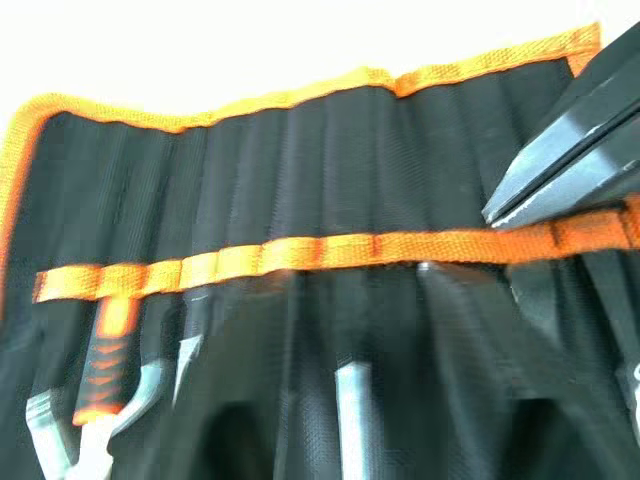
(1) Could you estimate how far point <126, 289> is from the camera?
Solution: The distance from the camera to point <126, 289> is 11.5 cm.
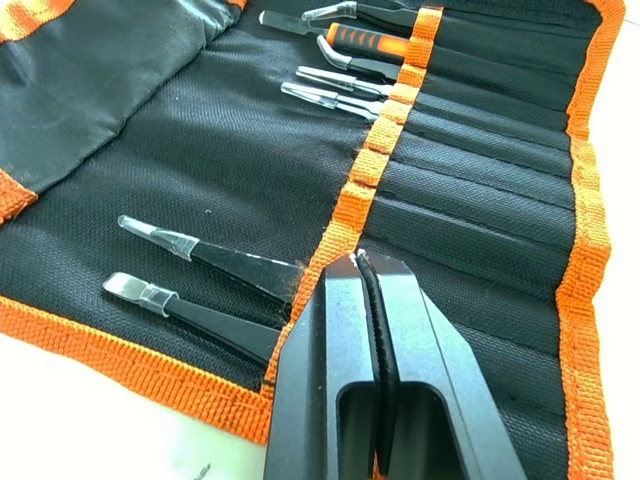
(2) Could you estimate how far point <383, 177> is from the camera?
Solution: The distance from the camera to point <383, 177> is 11.6 cm.
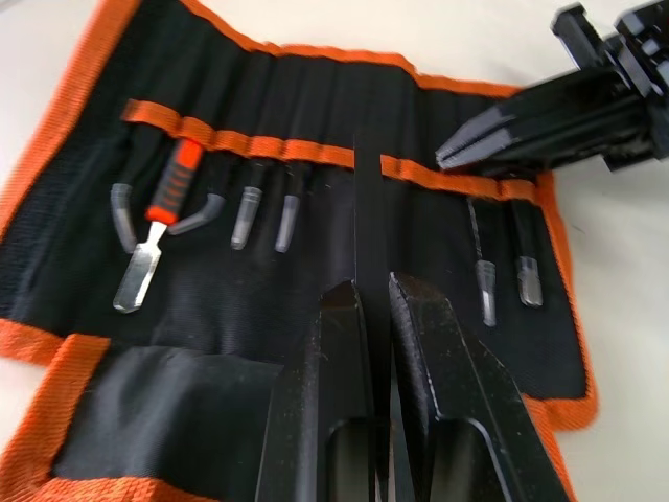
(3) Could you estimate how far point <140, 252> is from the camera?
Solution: The distance from the camera to point <140, 252> is 14.9 cm.
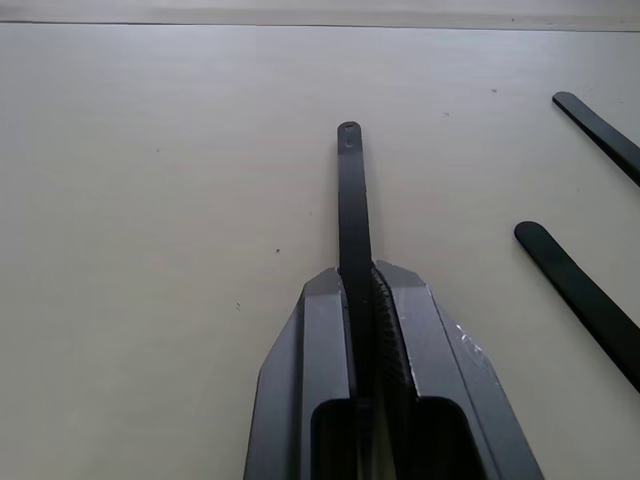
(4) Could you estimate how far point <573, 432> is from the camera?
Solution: The distance from the camera to point <573, 432> is 7.2 cm.
